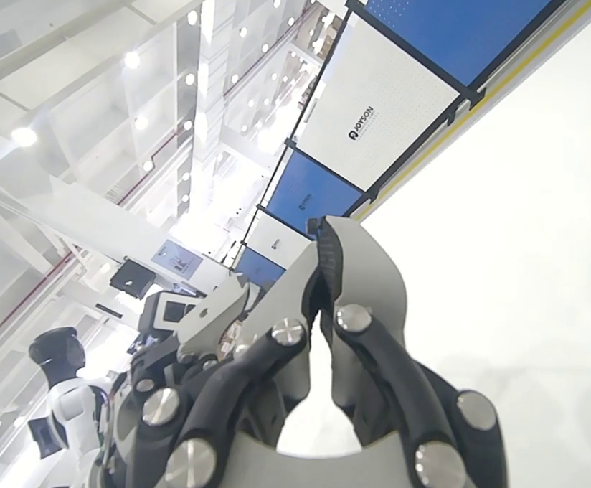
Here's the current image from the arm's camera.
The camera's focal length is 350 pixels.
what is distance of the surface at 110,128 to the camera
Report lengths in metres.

6.73 m

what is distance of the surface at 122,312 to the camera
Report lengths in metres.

6.52 m

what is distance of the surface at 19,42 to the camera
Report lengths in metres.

5.56 m

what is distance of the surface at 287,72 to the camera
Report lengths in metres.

7.79 m

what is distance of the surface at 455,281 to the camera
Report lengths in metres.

0.29 m

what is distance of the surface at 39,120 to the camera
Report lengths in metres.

5.75 m

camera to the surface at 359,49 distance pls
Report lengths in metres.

2.26 m

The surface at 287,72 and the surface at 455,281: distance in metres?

8.57 m

